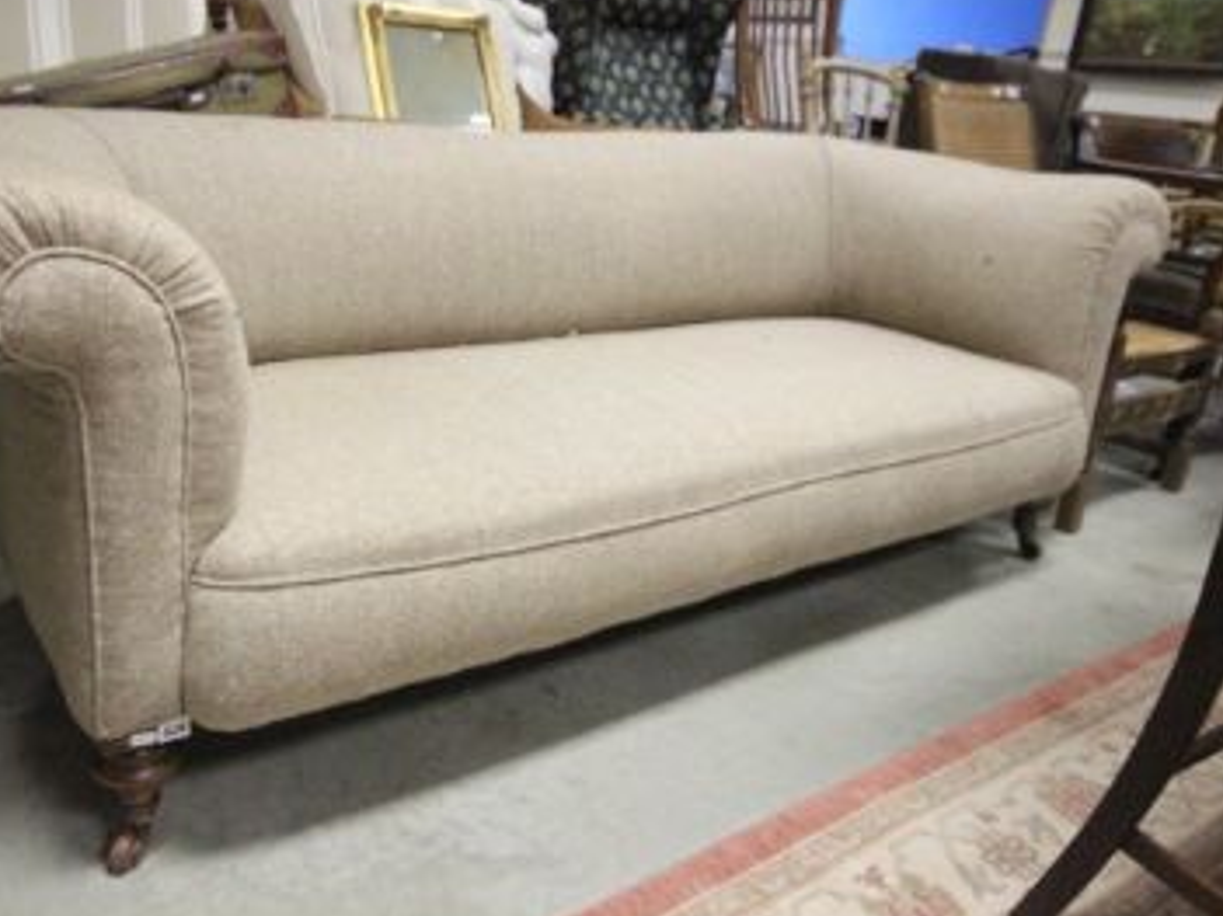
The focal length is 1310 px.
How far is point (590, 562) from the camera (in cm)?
171.9
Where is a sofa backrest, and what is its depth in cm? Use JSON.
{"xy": [475, 224], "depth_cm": 223.6}
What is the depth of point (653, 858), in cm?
170.9
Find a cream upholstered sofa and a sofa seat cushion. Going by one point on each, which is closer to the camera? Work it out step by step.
Cream upholstered sofa: at (465, 381), depth ≈ 200.6 cm
Sofa seat cushion: at (583, 492), depth ≈ 170.4 cm
Depths: 170.4 < 200.6
Closer: sofa seat cushion
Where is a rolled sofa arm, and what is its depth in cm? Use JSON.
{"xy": [74, 381], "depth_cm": 137.2}
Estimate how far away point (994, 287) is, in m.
2.454
